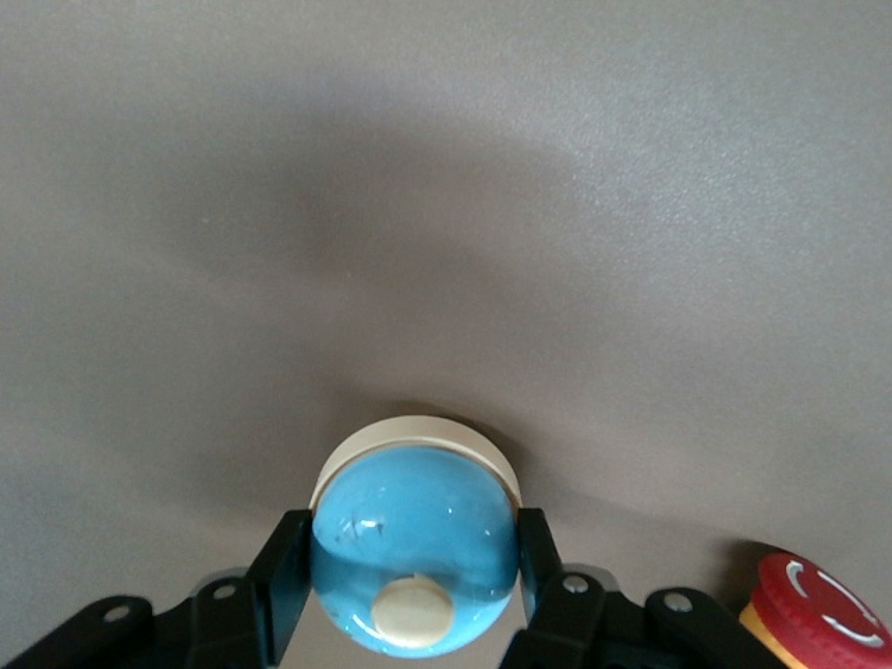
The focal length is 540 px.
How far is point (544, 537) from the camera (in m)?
0.136
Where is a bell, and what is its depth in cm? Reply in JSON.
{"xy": [414, 537], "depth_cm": 12.7}
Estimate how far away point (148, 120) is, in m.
0.144
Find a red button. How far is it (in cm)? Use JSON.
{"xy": [813, 612], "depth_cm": 14.8}
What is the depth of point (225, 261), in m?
0.154
